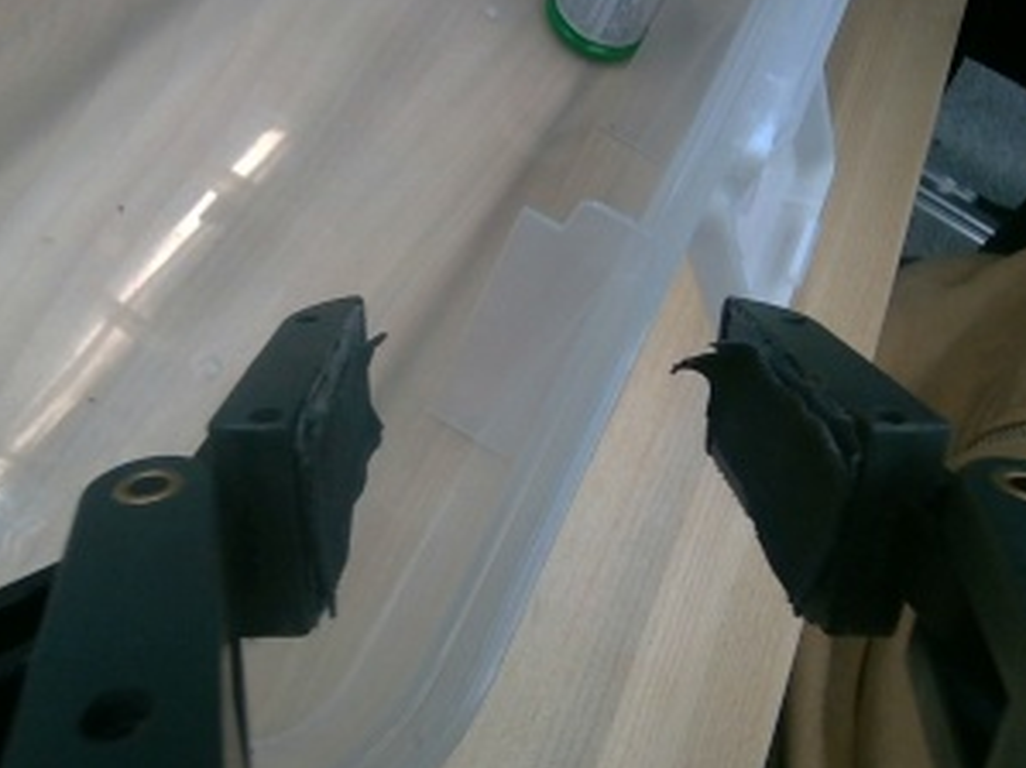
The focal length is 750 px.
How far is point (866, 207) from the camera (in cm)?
26.9
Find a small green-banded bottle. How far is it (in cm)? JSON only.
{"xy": [609, 5], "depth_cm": 24.5}
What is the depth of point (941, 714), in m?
0.067
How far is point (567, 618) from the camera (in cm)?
18.7
